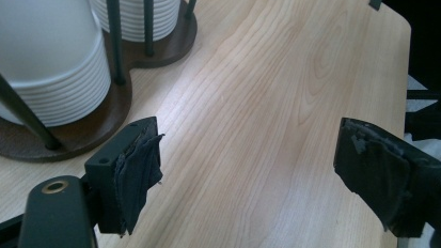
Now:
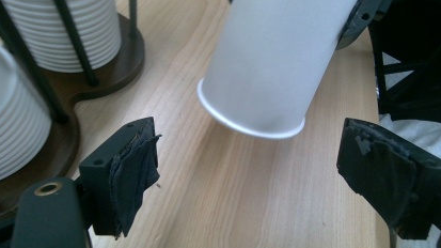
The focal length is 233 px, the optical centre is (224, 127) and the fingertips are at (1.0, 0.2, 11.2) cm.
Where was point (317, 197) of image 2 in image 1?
[335, 196]
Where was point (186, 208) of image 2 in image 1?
[215, 183]
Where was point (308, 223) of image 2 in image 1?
[323, 218]
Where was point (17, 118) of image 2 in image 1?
[93, 72]
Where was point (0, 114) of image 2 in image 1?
[82, 67]
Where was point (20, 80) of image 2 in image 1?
[102, 39]
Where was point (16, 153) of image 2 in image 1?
[82, 104]
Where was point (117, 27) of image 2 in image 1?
[178, 6]
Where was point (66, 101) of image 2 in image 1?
[125, 65]
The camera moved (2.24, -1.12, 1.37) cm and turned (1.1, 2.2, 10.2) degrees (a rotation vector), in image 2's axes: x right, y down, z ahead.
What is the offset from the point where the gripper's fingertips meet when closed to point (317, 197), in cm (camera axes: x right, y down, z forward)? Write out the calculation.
Same point in image 1: (335, 196)
Lens distortion: small
With the camera's turn undone = (335, 196) rotated by (-1.1, -2.2, -10.2) degrees = (335, 180)
Disparity in x = 335 - 317 = 18 px
Pixels from centre = 335 - 224 = 111 px
Depth = (focal length * move right - pixels from centre * move ahead) / disparity = (233 * 2.24 - 111 * 1.37) / 18 = (521.92 - 152.07) / 18 = 369.85 / 18 = 20.5 cm
Right of the camera = (x - centre x) * depth / focal length = (317 - 224) * 20.5 / 233 = 8.2 cm
Down from the camera = (y - centre y) * depth / focal length = (197 - 127) * 20.5 / 233 = 6.2 cm
Offset = (right, down, depth) - fingertips = (8.2, 6.2, 20.5) - (1.0, 0.2, 11.2) = (7.2, 6.0, 9.3) cm
If I closed now, would that point be between the fingertips? no
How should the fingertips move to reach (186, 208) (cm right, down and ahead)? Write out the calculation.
Same point in image 1: (215, 183)
Lens distortion: small
With the camera's turn undone = (215, 183) rotated by (-1.1, -2.2, -10.2) degrees = (217, 189)
Disparity in x = 217 - 186 = 31 px
Pixels from centre = 217 - 224 = -7 px
Depth = (focal length * move right - pixels from centre * move ahead) / disparity = (233 * 2.24 - (-7) * 1.37) / 31 = (521.92 - (-9.59)) / 31 = 531.51 / 31 = 17.1 cm
Right of the camera = (x - centre x) * depth / focal length = (186 - 224) * 17.1 / 233 = -2.8 cm
Down from the camera = (y - centre y) * depth / focal length = (208 - 127) * 17.1 / 233 = 5.9 cm
Offset = (right, down, depth) - fingertips = (-2.8, 5.9, 17.1) - (1.0, 0.2, 11.2) = (-3.8, 5.7, 5.9) cm
If I closed now, would that point be between the fingertips? no
